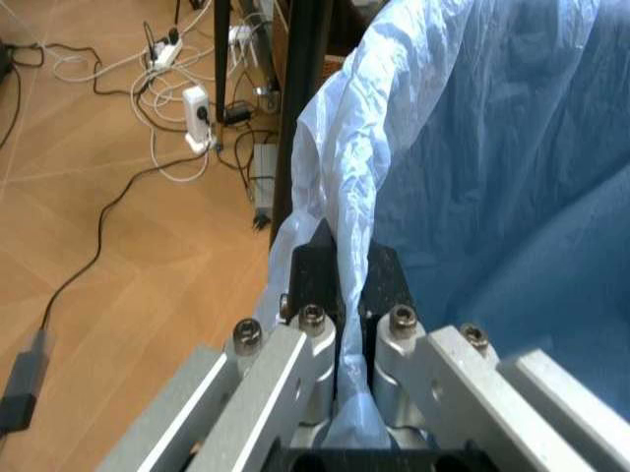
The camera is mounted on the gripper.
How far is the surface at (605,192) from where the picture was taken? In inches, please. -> ~6.4 in.
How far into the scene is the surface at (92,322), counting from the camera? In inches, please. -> ~32.0 in.
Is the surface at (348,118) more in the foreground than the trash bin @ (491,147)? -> Yes.
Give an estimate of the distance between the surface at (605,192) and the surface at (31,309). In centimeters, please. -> ~109.7 cm.
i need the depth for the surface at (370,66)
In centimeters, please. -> ~11.6 cm.
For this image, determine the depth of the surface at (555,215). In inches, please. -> ~7.0 in.
